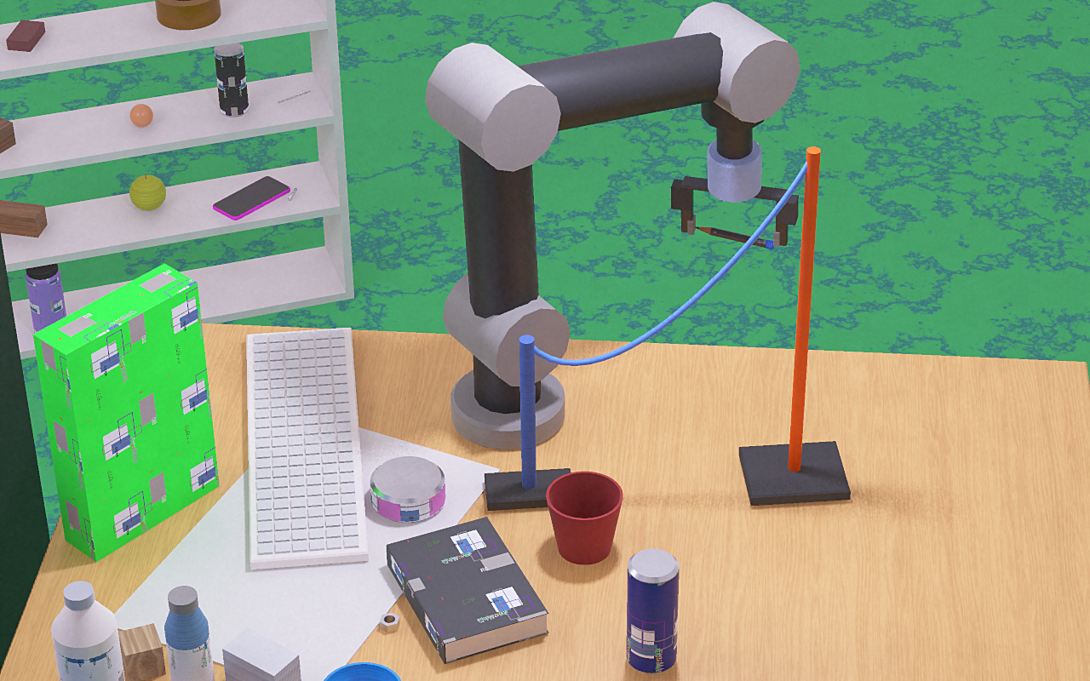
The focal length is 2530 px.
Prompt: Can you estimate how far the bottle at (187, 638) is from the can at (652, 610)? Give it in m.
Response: 0.47 metres

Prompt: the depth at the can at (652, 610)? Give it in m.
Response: 2.60 metres

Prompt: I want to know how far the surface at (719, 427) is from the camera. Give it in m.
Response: 3.00 metres

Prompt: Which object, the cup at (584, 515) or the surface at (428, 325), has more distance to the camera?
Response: the surface at (428, 325)

